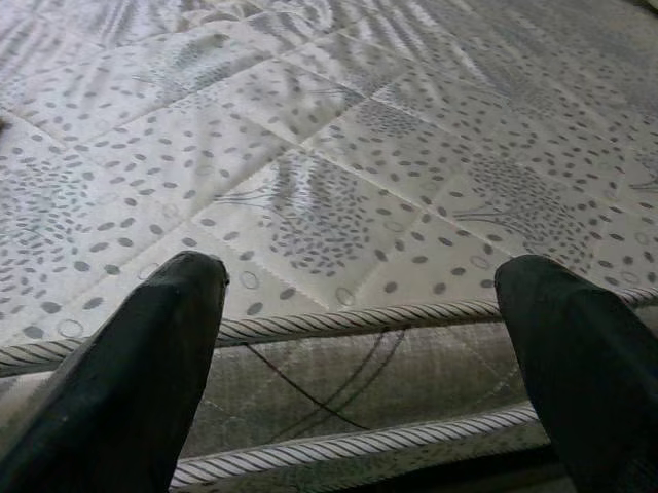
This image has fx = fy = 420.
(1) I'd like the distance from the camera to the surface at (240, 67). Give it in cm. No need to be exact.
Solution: 36
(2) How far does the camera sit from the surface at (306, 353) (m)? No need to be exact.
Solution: 0.19
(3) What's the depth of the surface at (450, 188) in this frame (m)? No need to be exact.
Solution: 0.28
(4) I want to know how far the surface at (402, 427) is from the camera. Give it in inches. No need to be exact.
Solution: 9
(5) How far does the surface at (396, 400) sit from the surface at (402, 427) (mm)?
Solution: 23
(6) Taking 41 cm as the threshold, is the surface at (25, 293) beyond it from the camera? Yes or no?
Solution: No
